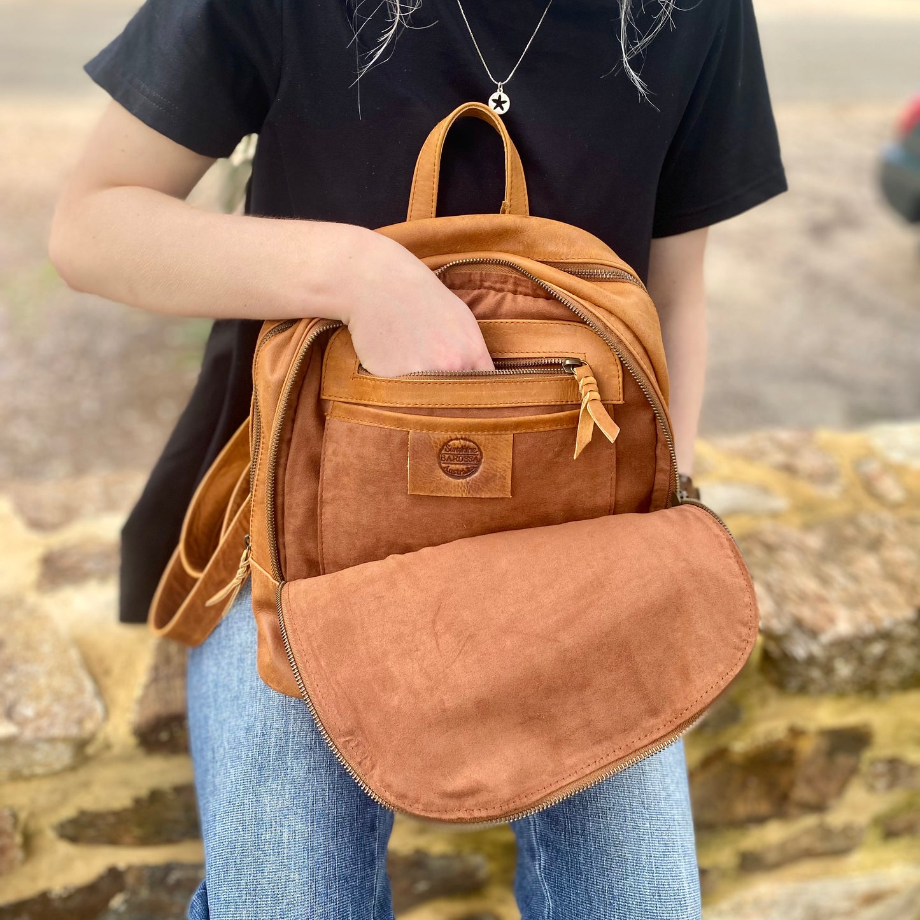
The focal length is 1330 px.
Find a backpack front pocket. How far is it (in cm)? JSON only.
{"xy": [449, 479], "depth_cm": 86.9}
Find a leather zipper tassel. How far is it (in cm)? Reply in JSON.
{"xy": [589, 407], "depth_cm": 86.4}
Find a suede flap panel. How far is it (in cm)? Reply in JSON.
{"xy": [521, 655], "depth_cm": 85.0}
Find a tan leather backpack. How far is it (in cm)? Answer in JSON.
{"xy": [475, 528], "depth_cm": 89.2}
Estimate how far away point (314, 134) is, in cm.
91.7
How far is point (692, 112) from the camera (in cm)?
97.7
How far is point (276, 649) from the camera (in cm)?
88.5
